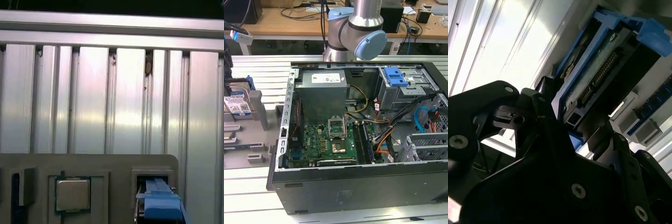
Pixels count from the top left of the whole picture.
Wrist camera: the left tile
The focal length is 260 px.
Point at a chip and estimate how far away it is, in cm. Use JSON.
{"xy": [73, 195], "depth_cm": 25.7}
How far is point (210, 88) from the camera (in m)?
0.283
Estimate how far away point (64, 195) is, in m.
0.255
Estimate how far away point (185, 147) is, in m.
0.281
